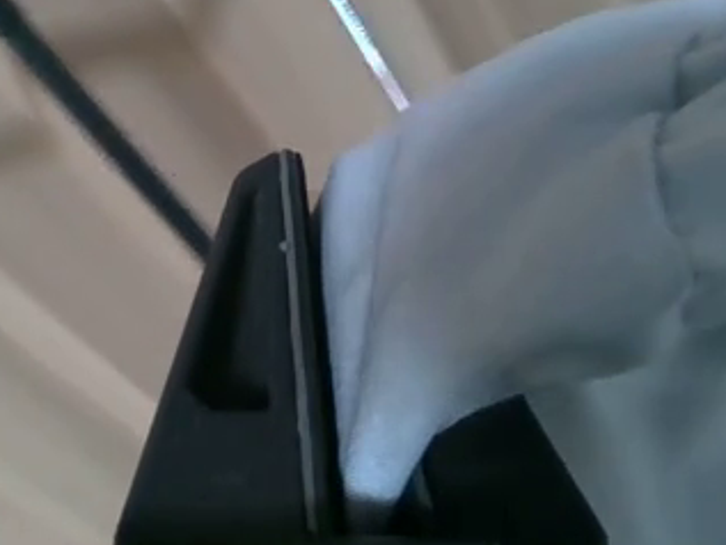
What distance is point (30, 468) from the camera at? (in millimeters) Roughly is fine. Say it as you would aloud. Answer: nine hundred one millimetres
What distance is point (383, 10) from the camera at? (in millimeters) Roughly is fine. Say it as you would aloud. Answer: five hundred seventy millimetres
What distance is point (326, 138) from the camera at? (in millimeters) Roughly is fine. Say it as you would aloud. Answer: six hundred ninety millimetres
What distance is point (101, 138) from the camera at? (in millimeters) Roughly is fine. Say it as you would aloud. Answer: four hundred thirty-four millimetres
